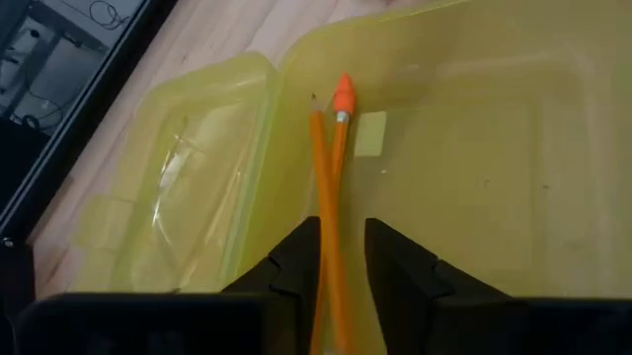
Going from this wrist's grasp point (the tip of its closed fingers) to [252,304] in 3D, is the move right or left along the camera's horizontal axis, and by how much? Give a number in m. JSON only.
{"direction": "left", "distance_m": 0.017}

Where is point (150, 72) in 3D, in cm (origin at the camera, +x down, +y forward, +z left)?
(-10.2, 30.1, 15.9)

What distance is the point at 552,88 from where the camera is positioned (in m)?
0.136

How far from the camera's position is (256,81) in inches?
8.14

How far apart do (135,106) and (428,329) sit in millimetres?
311

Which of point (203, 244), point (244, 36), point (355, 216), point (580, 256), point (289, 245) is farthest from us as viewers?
point (244, 36)

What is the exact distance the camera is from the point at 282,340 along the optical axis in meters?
0.048

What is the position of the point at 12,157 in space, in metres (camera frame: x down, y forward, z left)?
(-0.020, 0.282, 0.273)

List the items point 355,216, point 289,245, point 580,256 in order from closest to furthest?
point 289,245 < point 580,256 < point 355,216

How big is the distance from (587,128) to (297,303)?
5.36 inches

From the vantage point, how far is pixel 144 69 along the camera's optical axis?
307 mm

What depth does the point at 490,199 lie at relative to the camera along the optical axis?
0.444 ft

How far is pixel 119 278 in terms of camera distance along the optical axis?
8.49 inches

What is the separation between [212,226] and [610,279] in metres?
0.187

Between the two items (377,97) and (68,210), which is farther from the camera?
(68,210)

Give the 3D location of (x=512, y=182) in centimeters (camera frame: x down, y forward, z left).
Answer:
(0.1, 13.4, -8.2)

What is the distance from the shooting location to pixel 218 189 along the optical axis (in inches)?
8.01

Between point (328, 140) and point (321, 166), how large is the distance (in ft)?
0.062

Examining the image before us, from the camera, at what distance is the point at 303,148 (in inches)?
7.27

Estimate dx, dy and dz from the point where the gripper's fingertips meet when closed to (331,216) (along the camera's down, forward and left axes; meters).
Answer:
(-0.001, 0.050, 0.004)

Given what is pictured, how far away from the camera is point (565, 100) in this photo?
0.132 m

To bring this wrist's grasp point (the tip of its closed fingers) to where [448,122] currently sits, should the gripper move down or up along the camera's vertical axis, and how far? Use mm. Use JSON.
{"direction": "up", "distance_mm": 47}

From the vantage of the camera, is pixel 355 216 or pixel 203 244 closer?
pixel 355 216

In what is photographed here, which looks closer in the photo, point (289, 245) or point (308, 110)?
point (289, 245)

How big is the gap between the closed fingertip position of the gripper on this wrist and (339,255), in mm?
49

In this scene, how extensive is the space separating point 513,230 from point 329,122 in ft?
0.352

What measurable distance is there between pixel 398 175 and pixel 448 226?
0.035 metres
